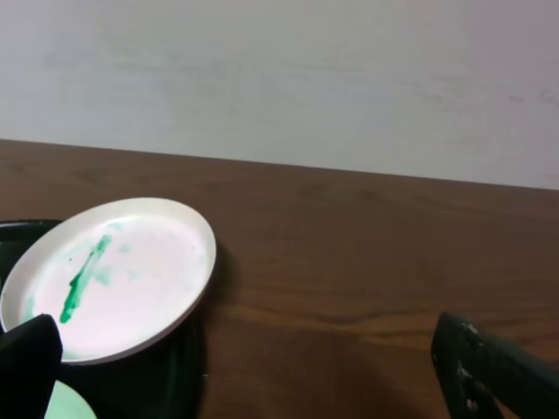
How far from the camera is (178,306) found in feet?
0.964

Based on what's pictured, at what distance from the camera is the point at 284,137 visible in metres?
0.594

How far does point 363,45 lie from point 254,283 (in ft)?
1.183

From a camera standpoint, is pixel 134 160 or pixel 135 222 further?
pixel 134 160

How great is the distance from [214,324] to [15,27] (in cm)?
54.3

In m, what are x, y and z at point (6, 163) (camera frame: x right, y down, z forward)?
(-0.428, -0.072, 0.547)

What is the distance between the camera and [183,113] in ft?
1.898

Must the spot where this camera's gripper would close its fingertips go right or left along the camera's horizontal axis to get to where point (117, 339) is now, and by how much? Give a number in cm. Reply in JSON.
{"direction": "left", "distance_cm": 11.4}

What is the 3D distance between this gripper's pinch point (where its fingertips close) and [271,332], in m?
0.235

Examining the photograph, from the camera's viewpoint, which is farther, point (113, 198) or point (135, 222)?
point (113, 198)

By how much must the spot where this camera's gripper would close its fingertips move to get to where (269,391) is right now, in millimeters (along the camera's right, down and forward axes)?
(3, 96, 177)

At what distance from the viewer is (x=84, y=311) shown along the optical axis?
29.7 cm

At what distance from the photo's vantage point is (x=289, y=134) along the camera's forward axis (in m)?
0.590

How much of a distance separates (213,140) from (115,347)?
392 millimetres

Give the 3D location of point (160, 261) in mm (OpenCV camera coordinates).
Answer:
(-110, 48, 339)

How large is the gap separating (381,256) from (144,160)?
0.393m

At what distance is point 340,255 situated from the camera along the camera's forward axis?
1.386 feet

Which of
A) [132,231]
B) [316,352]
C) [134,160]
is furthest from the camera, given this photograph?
[134,160]

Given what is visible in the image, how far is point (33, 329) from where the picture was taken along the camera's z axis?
0.079 meters

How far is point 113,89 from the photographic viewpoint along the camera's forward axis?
56.3 centimetres

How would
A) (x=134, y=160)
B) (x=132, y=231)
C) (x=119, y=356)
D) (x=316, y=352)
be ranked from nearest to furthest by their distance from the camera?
(x=119, y=356) < (x=316, y=352) < (x=132, y=231) < (x=134, y=160)

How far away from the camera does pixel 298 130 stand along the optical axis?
1.928 ft

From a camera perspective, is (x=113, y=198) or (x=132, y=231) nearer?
(x=132, y=231)

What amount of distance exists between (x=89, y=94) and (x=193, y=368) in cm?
48.7

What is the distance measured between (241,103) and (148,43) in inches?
6.26

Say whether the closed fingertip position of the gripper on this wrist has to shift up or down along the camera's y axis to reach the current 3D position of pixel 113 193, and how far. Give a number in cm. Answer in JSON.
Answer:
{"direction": "up", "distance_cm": 5.6}

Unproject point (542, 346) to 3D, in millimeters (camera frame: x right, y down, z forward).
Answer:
(217, 114, 338)
